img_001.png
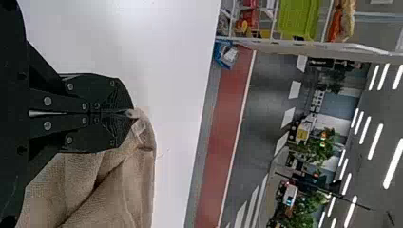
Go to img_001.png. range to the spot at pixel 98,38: 0.22m
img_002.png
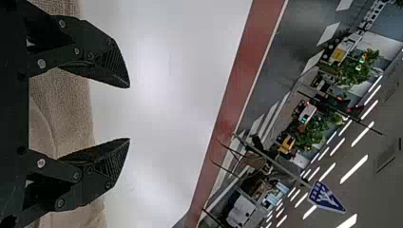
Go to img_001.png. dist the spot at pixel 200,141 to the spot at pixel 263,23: 1.29m
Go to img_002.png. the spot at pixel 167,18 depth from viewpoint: 0.28m
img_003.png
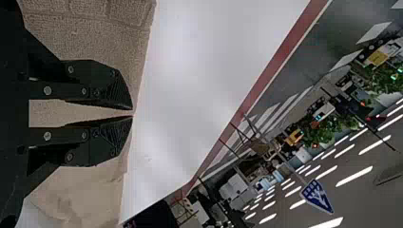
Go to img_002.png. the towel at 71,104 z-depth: 0.23m
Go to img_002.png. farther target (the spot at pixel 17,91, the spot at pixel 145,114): The spot at pixel 145,114
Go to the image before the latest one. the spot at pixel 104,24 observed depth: 0.22m
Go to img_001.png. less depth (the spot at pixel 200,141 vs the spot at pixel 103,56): The spot at pixel 103,56
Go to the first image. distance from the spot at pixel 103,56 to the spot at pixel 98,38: 0.02m
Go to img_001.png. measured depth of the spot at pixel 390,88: 6.82m
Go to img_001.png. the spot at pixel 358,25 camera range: 1.51m
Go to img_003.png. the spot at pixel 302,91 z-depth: 5.78m
